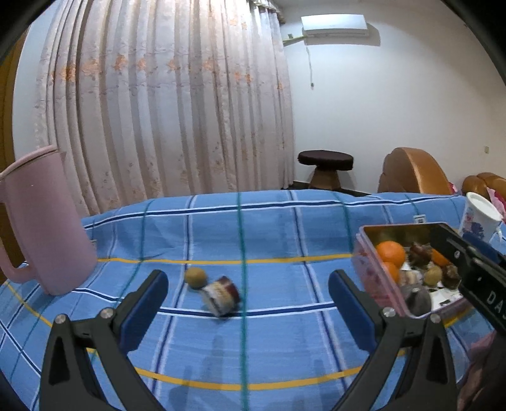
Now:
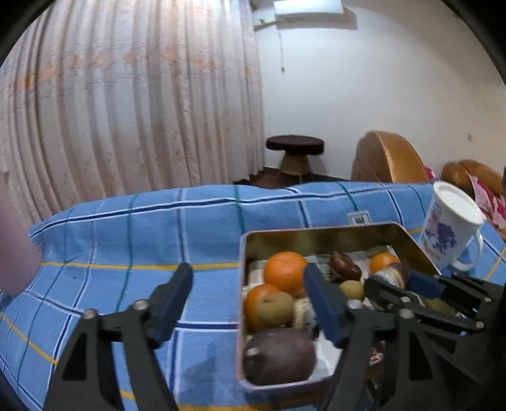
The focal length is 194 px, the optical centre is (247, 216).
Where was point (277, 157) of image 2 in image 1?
[307, 172]
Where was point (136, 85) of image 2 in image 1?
[179, 92]
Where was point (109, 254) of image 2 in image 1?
[213, 249]
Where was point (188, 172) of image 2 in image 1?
[227, 183]
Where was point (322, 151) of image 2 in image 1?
[351, 167]
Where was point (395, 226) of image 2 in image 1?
[445, 225]
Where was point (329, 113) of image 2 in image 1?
[356, 129]
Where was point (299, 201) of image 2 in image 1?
[383, 205]
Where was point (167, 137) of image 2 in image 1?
[208, 146]
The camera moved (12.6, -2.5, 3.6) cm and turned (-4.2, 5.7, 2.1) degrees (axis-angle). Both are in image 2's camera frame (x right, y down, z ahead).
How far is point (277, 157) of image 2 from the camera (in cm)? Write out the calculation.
In image 1: (307, 172)
Lens distortion: small
With the camera's turn undone = (307, 172) rotated by (4.2, -5.7, -2.1) degrees = (285, 156)
Shift in x = 285 − 277 = 8 px, too small to triangulate
Depth by eye ≈ 241.6 cm
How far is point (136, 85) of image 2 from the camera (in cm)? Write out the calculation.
In image 1: (179, 92)
Lens distortion: too large to triangulate
Depth by eye ≈ 80.2 cm
